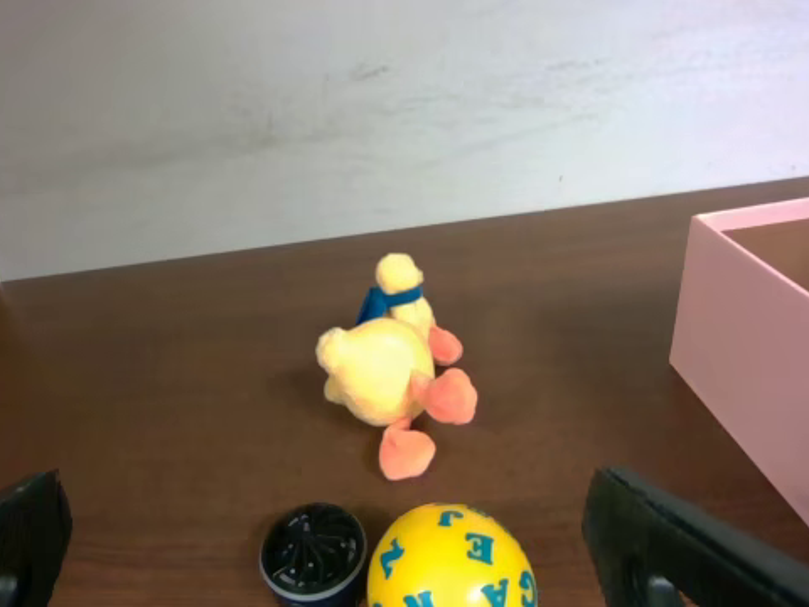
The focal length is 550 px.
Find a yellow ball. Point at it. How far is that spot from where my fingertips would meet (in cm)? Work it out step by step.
Where the fingertips would meet: at (325, 498), depth: about 9.5 cm
Yellow ball: at (450, 558), depth: about 20.9 cm
Forward = object depth - fingertip depth = 20.9 - 9.5 = 11.4 cm
Right of the fingertips: about 4.7 cm
Down from the fingertips: about 6.4 cm
Total distance = sqrt(forward^2 + right^2 + down^2) = sqrt(11.4^2 + 4.7^2 + 6.4^2) = 13.9 cm
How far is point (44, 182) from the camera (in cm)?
65.0
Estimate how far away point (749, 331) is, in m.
0.26
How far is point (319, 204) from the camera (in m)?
0.63
